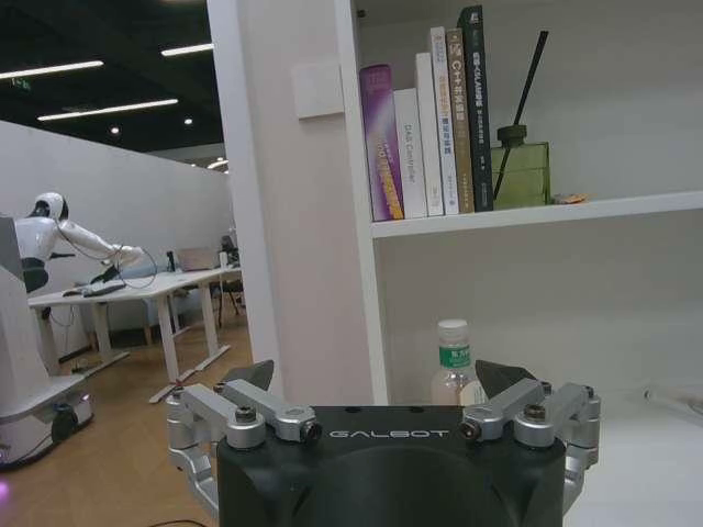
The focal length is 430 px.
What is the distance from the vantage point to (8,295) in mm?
2202

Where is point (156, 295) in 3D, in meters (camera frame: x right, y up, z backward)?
(-1.326, -0.176, -2.893)

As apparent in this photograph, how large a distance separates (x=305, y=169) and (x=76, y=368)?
3865 mm

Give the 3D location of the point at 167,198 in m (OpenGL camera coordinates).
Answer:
(-2.424, 0.934, -5.599)

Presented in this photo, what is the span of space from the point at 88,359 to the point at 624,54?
14.687ft

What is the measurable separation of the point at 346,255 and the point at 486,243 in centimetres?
25.0

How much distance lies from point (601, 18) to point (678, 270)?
44.1 centimetres

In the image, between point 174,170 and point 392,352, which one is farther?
point 174,170

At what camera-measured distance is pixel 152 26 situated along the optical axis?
5.380 m

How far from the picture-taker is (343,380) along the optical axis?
0.825 metres

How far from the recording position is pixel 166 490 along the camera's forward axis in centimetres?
189.5

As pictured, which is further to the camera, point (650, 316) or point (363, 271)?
point (650, 316)

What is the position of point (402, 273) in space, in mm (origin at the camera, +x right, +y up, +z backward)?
(89, -8, -782)

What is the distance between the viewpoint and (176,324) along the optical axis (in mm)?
4600

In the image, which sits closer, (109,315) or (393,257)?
(393,257)

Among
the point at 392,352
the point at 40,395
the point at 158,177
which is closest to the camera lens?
the point at 392,352

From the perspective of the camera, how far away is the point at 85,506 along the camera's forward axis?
1844mm

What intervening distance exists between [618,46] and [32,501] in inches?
104.28

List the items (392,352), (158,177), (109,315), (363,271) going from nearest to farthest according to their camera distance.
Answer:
(363,271), (392,352), (109,315), (158,177)

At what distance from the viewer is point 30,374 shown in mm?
2308

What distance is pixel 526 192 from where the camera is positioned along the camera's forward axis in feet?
2.042

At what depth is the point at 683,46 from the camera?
687mm

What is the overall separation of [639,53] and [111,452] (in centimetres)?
270.8
